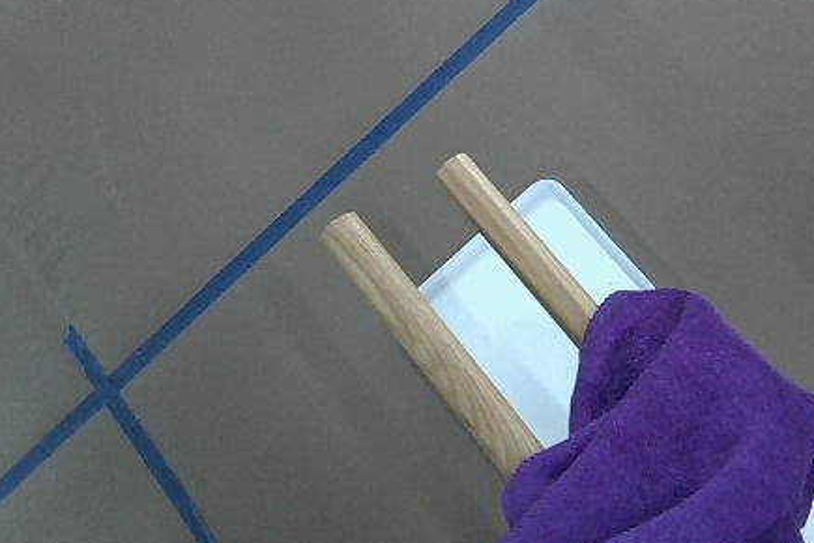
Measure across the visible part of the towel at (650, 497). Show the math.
True span ≈ 8.6 cm
Endpoints: (502, 497), (811, 497)
Span in the image = 811 - 502 = 309 px
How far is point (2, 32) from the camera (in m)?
0.501
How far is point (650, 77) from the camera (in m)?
0.414
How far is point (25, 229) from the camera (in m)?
0.478
